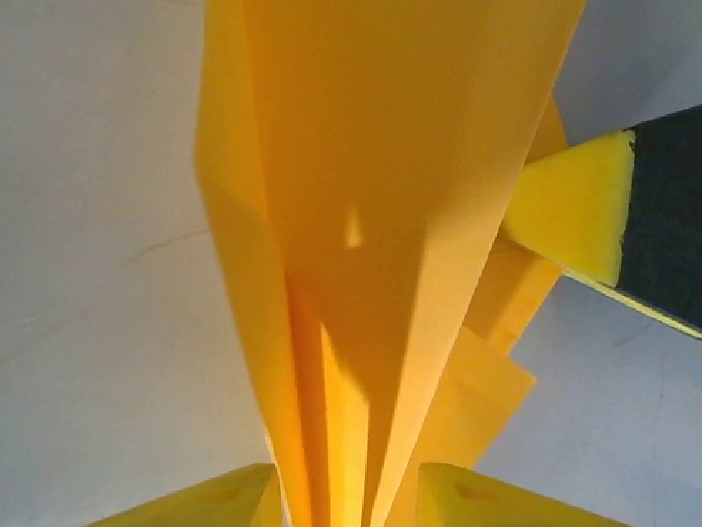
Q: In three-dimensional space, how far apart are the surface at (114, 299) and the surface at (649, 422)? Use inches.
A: 8.3 in
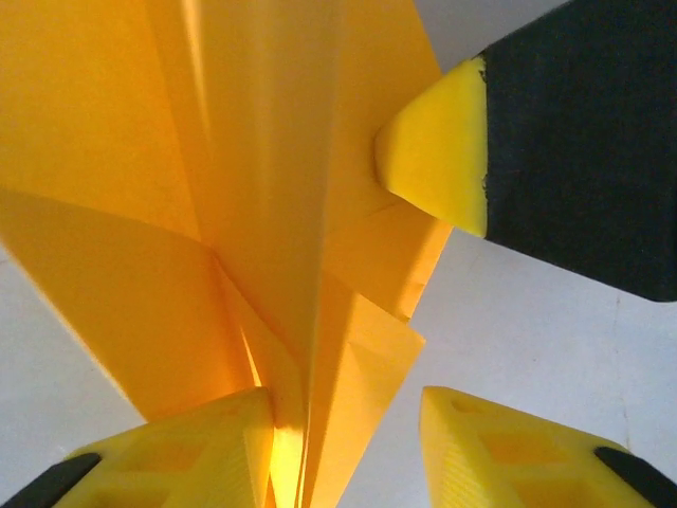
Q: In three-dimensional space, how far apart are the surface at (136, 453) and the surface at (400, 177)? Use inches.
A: 3.0 in
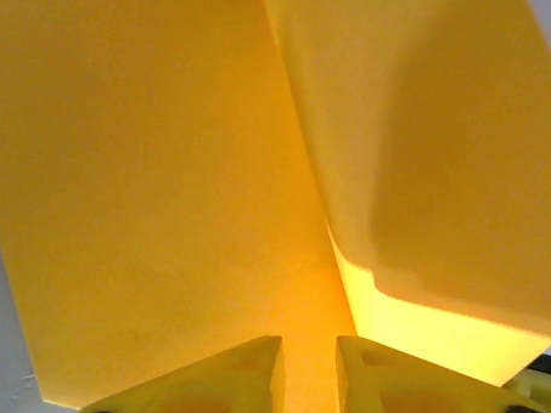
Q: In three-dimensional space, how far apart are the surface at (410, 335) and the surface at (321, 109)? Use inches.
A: 2.2 in
